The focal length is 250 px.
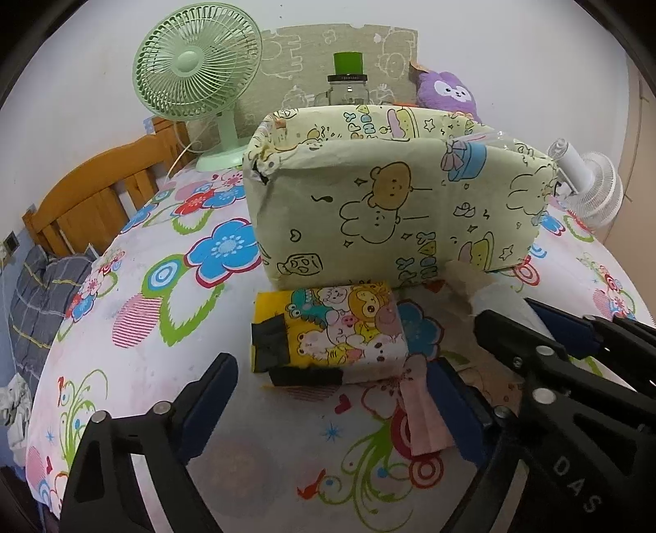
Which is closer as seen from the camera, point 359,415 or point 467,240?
point 359,415

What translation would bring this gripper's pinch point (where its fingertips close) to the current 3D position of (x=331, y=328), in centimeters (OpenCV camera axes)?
(0.0, -1.5, -1.1)

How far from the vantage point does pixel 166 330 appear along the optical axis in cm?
15.2

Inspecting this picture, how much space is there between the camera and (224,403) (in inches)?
3.51

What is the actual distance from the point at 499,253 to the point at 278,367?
159mm

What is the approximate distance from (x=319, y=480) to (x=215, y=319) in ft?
0.389

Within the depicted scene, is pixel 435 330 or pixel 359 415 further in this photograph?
pixel 435 330

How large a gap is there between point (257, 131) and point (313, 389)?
150mm

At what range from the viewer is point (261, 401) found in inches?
4.65

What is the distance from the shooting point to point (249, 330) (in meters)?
0.150

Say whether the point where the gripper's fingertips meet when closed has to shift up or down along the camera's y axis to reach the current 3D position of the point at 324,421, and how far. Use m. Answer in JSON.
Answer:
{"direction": "down", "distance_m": 0.030}

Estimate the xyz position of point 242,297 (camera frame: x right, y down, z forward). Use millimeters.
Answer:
(-61, 8, 169)

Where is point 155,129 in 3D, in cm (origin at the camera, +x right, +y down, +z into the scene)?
(-41.5, -37.3, 40.2)

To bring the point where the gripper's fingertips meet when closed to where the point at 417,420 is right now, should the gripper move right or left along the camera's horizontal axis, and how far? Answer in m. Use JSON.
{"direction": "right", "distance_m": 0.041}

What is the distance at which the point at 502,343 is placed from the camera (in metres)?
0.084

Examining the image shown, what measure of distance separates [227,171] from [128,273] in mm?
246

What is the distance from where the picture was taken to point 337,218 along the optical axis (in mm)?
109

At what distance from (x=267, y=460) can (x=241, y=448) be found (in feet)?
0.048

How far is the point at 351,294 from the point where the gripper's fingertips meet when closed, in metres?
0.033

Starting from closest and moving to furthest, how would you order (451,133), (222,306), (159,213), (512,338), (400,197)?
(512,338) → (400,197) → (222,306) → (451,133) → (159,213)

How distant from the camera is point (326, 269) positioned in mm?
131

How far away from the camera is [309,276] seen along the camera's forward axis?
13.5cm

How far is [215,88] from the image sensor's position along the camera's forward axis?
0.844 ft

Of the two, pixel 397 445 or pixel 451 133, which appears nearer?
pixel 397 445

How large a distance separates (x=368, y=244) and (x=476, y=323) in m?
0.067

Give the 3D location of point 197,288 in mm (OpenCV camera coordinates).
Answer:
(-104, 2, 178)

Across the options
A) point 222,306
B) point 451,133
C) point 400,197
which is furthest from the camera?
point 451,133
